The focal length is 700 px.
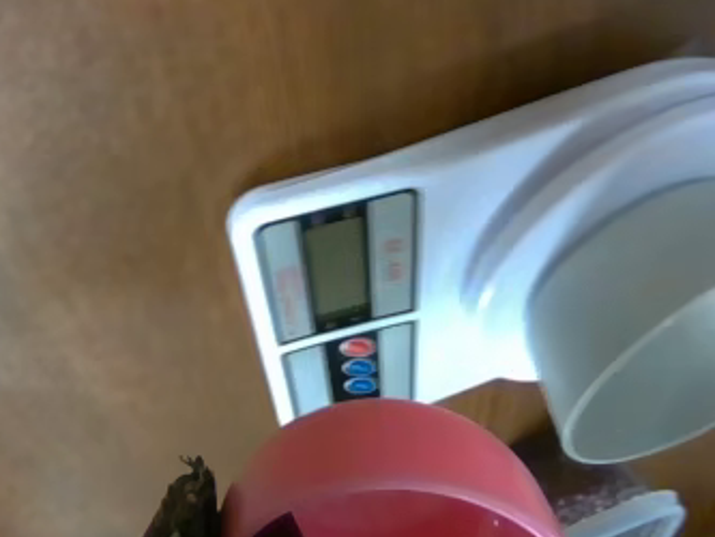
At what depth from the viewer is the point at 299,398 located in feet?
1.022

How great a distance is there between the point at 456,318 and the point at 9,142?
18.8 cm

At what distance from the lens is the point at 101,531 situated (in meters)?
0.357

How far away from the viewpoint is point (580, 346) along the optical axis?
9.74 inches

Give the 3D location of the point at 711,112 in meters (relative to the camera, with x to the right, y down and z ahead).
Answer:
(0.114, -0.051, 0.249)

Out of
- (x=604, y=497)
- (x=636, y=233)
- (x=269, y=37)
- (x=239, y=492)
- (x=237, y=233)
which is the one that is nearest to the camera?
(x=239, y=492)

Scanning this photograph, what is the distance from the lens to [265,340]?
0.274 m

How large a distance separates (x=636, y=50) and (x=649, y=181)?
5.0 centimetres

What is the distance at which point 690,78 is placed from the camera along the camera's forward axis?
0.256 metres

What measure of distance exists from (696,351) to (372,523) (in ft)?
0.850

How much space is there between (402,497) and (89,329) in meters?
0.183

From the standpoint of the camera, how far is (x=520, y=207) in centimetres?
25.6

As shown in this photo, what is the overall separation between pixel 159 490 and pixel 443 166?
0.752 feet

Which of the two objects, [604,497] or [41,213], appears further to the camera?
[604,497]

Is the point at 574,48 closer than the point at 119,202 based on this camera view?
No

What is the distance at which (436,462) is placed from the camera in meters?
0.086

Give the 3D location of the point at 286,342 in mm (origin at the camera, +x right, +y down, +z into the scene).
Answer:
(-29, 30, 278)

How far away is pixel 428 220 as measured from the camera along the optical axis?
24.9cm

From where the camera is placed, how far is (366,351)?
11.74 inches

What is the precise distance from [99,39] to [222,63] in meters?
0.036

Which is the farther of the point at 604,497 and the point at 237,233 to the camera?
the point at 604,497

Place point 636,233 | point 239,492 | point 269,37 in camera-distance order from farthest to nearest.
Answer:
point 636,233
point 269,37
point 239,492

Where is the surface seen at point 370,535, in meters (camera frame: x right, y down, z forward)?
(0.002, 0.039, 0.103)
